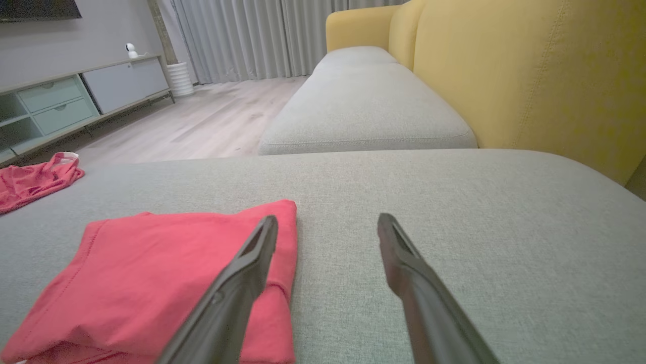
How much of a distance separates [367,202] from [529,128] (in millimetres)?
436

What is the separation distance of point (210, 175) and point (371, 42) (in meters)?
2.562

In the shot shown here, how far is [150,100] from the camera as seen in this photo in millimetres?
2808

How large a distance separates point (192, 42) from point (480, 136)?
412.8 centimetres

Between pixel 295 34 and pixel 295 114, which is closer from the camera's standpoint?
pixel 295 114

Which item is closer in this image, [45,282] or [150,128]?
[45,282]

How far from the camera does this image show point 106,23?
7.419 ft

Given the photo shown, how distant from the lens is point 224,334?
62mm

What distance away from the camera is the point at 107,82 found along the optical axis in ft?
6.421

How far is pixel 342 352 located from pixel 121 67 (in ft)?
9.461

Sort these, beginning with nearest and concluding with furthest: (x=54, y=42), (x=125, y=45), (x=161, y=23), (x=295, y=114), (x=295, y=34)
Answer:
(x=295, y=114) → (x=54, y=42) → (x=125, y=45) → (x=161, y=23) → (x=295, y=34)

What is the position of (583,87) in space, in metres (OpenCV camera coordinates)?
(0.465, -0.205, 0.420)

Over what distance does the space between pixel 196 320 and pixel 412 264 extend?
0.063m

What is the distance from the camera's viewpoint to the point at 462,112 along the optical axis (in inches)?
27.37

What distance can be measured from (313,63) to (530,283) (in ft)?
12.278

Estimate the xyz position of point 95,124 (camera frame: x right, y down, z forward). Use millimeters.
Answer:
(-2097, -714, 2209)

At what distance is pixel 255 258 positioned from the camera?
0.273ft

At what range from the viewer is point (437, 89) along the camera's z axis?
36.28 inches

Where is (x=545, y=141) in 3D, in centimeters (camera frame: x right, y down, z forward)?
(44.8, -12.2, 48.6)

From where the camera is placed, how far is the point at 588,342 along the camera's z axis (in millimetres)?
161

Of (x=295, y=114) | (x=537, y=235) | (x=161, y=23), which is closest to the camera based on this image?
(x=537, y=235)

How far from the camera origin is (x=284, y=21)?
3146 millimetres

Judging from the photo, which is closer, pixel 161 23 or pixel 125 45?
pixel 125 45
